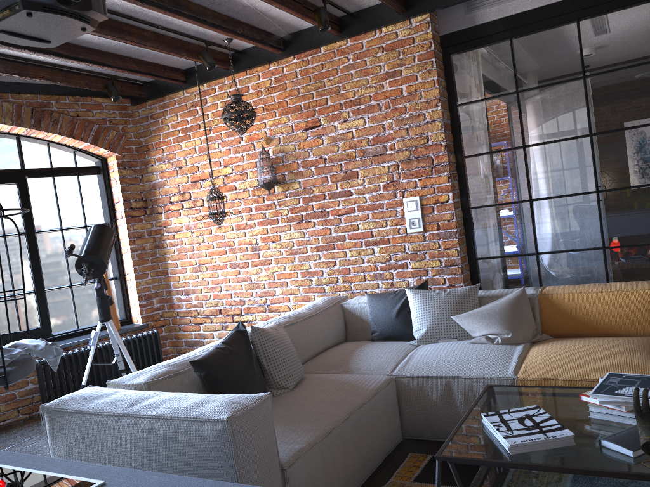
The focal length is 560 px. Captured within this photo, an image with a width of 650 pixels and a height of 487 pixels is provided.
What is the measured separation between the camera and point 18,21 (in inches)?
85.0

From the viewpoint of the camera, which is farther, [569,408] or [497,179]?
[497,179]

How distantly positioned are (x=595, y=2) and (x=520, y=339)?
2191mm

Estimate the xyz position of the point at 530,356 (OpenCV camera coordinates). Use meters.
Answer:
(1.08, 0.57, 2.95)

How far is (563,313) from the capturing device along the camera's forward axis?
3331mm

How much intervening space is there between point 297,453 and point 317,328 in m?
1.54

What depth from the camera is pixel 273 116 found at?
460 cm

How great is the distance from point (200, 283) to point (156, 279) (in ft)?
1.74

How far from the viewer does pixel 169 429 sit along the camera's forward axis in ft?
6.58

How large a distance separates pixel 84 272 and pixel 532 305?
3.04 m

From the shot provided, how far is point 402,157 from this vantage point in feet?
13.5

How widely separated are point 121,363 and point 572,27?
4084 mm

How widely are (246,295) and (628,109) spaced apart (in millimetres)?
3220

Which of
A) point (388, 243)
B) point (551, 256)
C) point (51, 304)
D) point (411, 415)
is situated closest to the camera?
point (411, 415)

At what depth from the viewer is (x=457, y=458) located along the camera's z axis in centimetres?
187

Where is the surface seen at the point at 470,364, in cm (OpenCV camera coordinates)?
(77, 62, 298)

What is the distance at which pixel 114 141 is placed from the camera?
5.17 meters

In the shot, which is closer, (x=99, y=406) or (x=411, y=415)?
(x=99, y=406)

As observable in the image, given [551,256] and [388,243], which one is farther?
[388,243]

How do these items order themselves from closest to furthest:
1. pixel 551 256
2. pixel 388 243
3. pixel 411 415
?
pixel 411 415 < pixel 551 256 < pixel 388 243

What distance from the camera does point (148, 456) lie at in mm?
2039

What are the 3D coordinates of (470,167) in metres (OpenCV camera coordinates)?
(1.05, -0.58, 4.08)

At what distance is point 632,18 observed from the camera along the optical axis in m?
3.50
